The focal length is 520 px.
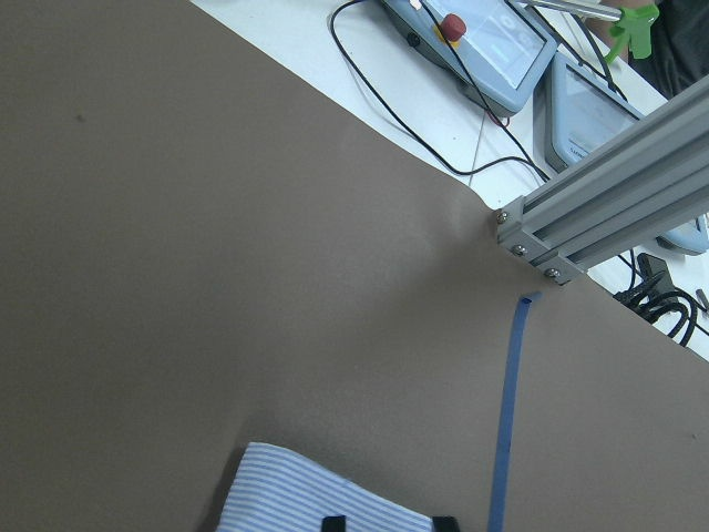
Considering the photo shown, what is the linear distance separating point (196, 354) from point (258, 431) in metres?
0.044

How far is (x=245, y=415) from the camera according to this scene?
22.7 cm

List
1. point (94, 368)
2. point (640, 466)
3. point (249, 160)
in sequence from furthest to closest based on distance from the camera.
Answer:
point (640, 466), point (249, 160), point (94, 368)

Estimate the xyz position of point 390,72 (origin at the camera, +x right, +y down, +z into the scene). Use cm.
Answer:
(3.5, -19.2, 50.4)

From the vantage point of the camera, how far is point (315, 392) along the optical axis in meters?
0.247

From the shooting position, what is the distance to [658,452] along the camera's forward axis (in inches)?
14.06

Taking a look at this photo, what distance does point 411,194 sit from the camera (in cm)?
34.2

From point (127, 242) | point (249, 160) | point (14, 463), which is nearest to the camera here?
point (14, 463)

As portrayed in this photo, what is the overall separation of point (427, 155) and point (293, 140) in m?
0.204

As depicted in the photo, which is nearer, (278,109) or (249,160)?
(249,160)

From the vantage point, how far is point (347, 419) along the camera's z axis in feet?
0.820

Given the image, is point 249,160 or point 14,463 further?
point 249,160

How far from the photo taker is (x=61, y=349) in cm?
20.2

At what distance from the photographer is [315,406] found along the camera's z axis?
0.245 m

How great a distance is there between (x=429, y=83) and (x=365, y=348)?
14.05 inches

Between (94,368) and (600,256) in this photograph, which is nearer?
(94,368)

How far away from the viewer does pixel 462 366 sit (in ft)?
0.987

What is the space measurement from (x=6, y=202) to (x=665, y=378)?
0.443m

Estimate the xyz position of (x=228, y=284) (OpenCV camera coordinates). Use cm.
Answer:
(-6.1, 0.7, 24.9)

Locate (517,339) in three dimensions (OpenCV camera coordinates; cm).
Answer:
(10.5, 4.6, 33.4)

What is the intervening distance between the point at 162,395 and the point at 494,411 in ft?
0.604

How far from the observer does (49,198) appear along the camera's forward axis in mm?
224

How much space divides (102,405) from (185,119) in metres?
0.154
